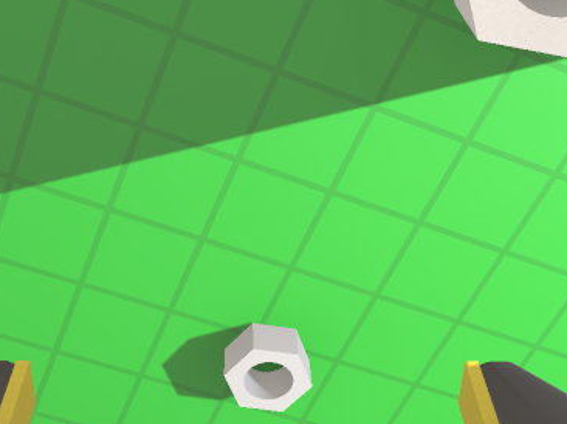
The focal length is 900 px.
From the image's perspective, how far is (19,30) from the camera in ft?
0.597

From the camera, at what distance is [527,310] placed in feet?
0.746

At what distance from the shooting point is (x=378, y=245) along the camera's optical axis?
0.704ft

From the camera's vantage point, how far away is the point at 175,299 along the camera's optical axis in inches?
8.67

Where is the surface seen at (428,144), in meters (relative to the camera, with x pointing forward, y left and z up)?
(0.201, -0.032, 0.015)

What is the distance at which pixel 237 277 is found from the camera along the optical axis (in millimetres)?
218

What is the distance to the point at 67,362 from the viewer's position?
0.753 ft

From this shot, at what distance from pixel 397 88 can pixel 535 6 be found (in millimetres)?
36

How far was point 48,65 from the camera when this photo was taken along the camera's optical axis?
186 mm

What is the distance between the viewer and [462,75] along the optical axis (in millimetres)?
192

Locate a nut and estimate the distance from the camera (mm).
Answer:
(267, 382), 231 mm

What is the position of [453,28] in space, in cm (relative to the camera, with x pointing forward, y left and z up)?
(18.7, -3.5, 3.8)
